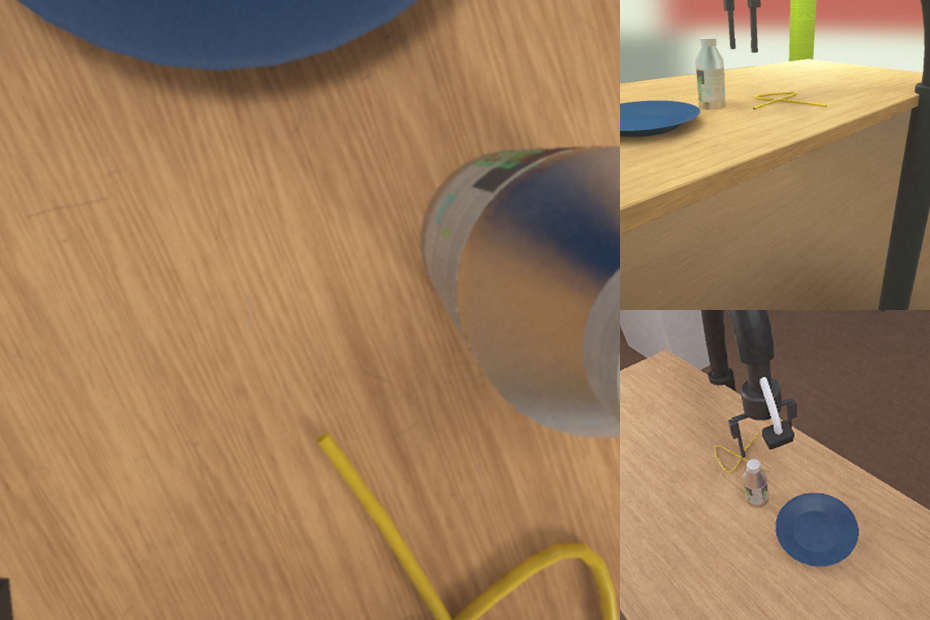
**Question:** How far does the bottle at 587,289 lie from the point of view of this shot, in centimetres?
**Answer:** ~9.5 cm

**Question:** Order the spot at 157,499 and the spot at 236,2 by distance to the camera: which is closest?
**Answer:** the spot at 236,2

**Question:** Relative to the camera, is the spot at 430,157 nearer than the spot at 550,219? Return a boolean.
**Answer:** false

